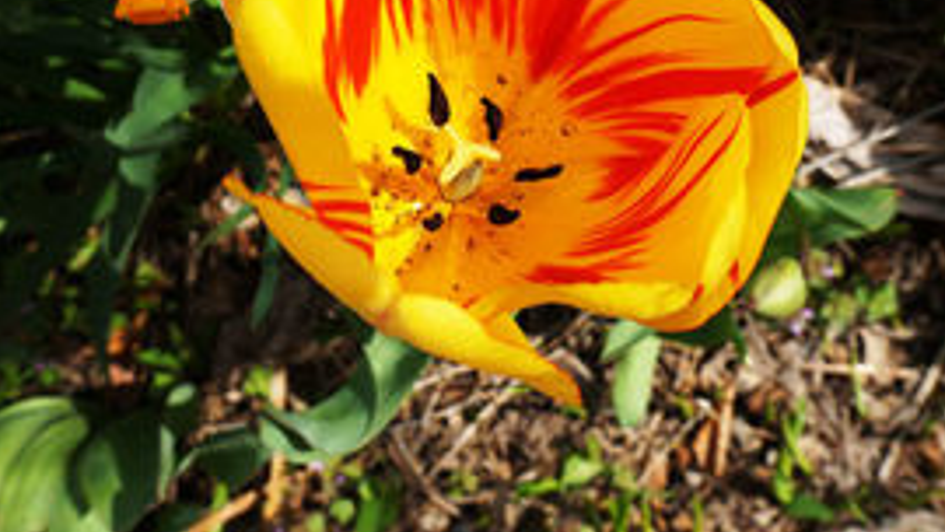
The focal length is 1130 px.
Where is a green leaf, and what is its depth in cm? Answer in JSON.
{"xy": [348, 407], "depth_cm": 25.8}
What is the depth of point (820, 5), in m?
0.370
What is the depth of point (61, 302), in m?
0.387
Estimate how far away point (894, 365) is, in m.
0.379
